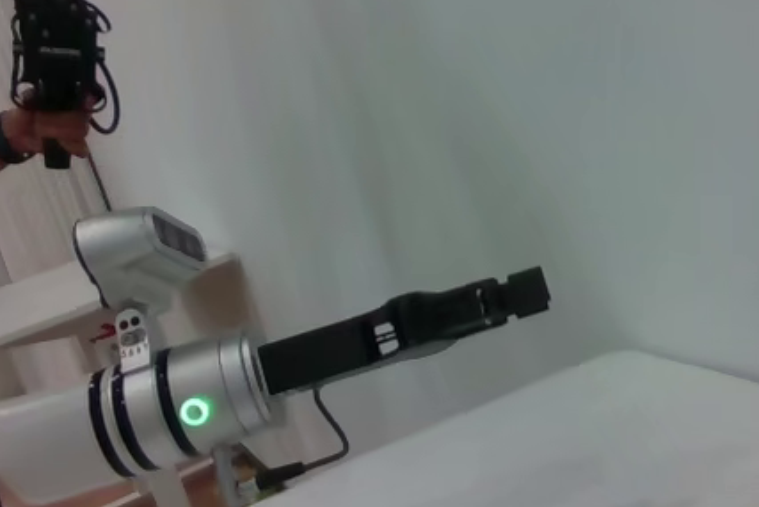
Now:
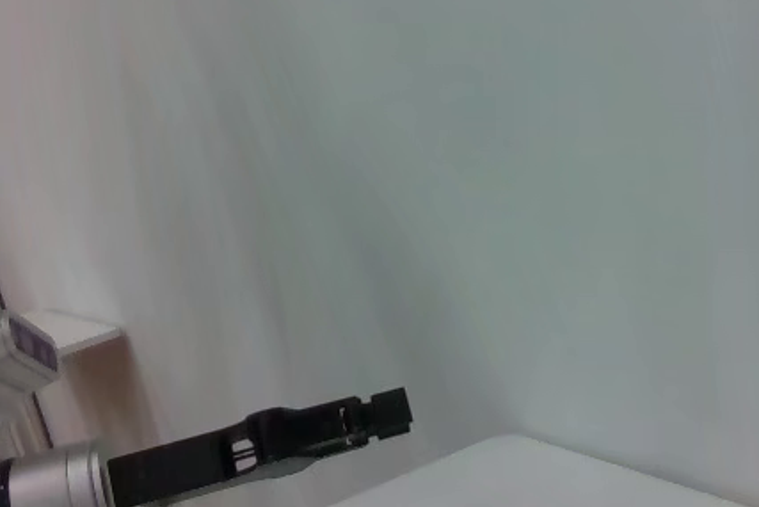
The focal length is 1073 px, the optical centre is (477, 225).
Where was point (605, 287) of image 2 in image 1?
[733, 197]
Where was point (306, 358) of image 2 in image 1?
[418, 277]
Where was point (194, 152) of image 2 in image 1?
[306, 74]
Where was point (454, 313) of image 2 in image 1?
[571, 229]
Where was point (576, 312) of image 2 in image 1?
[702, 224]
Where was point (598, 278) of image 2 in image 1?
[726, 189]
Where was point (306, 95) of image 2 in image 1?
[420, 11]
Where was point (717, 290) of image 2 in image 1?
out of view
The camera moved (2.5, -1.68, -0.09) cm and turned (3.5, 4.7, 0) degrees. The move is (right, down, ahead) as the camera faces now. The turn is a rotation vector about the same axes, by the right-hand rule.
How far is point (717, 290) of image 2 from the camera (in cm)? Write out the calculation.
In image 1: out of view, so can't triangulate
Depth ≈ 67.5 cm
